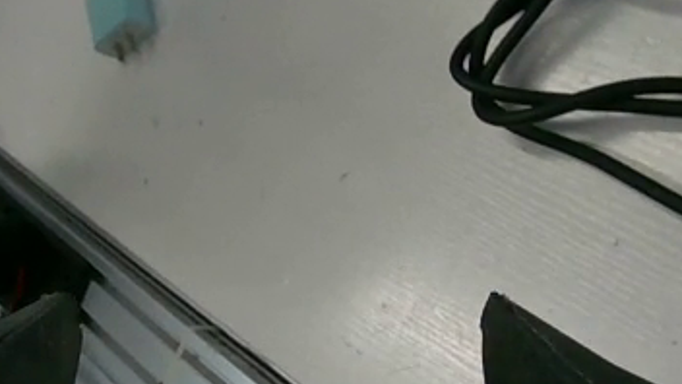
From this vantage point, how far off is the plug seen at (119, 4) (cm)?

about 51.4cm

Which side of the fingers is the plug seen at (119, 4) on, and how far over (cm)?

left by 12.3cm

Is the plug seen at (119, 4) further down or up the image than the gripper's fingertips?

up

